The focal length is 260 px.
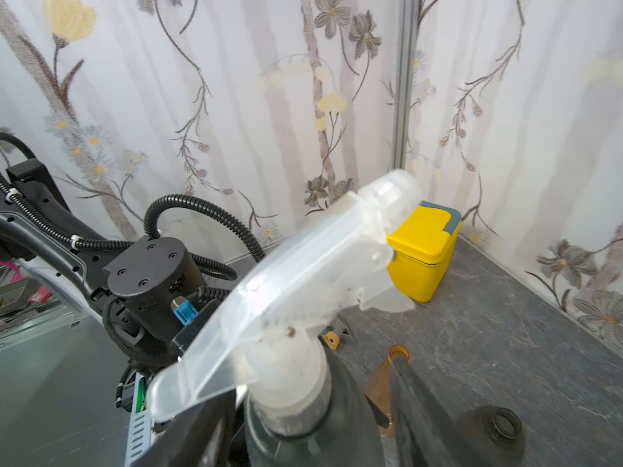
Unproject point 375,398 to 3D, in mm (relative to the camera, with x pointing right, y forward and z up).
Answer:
(108, 454, -259)

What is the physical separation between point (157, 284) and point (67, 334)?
28.18 inches

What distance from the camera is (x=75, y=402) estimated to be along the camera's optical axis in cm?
53.5

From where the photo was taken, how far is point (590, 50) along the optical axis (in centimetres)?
40.8

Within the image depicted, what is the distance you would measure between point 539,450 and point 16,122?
3.430 ft

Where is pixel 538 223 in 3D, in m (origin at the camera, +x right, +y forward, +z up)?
(0.479, 0.566, 0.020)

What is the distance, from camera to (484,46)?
542 millimetres

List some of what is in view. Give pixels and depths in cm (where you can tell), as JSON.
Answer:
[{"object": "clear-whitish spray nozzle", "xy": [316, 258]}, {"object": "amber bottle", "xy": [381, 375], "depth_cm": 8.6}]

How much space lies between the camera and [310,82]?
66.2cm

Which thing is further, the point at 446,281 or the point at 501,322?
the point at 446,281

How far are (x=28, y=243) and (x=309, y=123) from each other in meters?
0.605

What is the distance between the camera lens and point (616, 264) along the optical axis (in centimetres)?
46.9

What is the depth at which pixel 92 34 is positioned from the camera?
474mm

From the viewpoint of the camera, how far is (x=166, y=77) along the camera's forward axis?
0.547m

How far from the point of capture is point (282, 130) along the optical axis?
2.291 feet

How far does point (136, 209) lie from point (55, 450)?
0.462 m

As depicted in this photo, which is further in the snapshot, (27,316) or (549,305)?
(27,316)

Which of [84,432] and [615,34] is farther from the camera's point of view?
[84,432]
